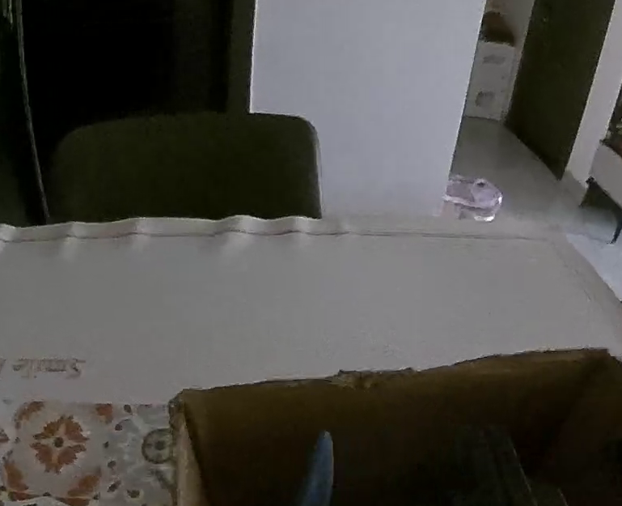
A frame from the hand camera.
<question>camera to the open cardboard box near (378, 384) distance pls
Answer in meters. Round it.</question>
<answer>Roughly 0.22 meters.</answer>
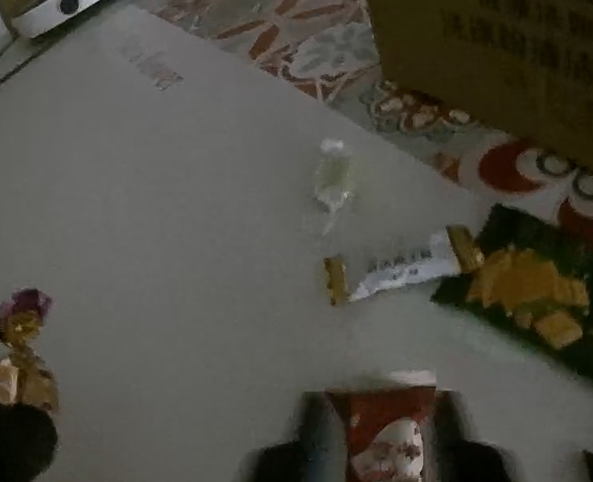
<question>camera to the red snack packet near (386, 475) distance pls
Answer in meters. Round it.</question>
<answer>Roughly 0.12 meters.</answer>
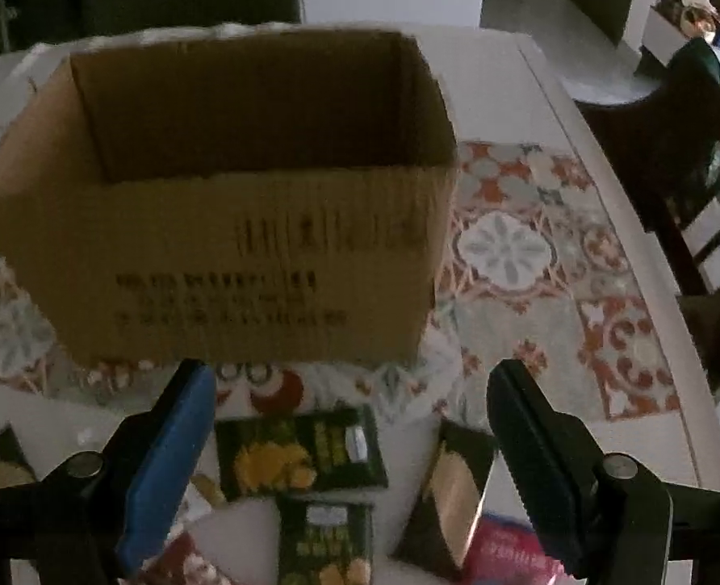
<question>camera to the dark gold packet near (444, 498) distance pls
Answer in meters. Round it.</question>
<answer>Roughly 0.24 meters.</answer>
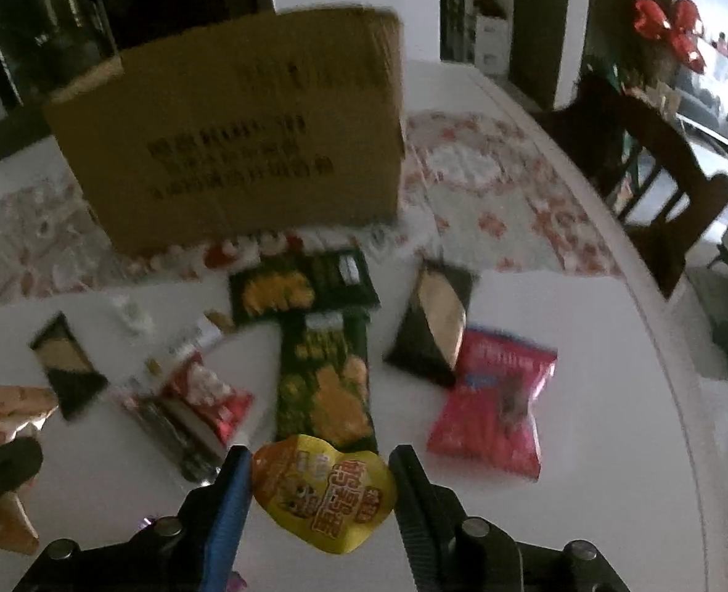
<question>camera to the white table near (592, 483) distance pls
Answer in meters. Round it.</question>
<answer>Roughly 0.15 meters.</answer>
